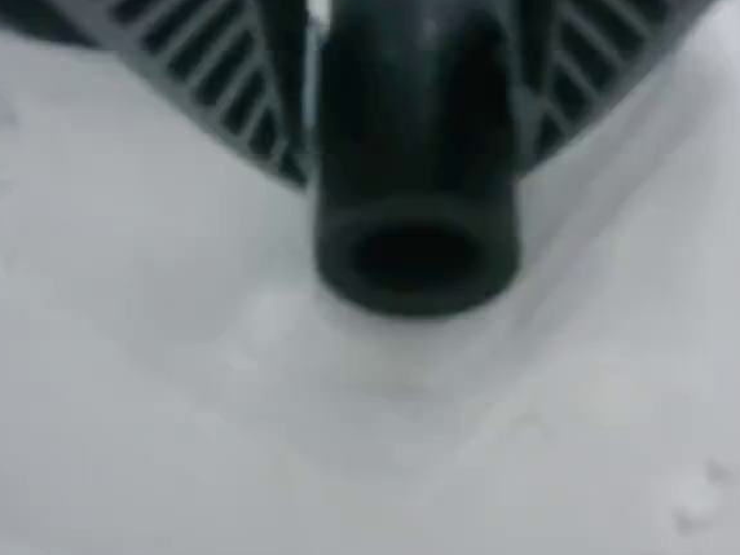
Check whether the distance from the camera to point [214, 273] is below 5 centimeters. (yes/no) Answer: No.
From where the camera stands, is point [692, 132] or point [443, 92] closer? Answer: Point [443, 92].
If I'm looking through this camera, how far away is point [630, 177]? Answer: 11.6 centimeters.
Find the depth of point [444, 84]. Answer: 8.2 centimeters.
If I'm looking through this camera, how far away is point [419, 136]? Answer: 8.1 centimeters.
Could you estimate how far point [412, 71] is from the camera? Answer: 8.2 centimeters.
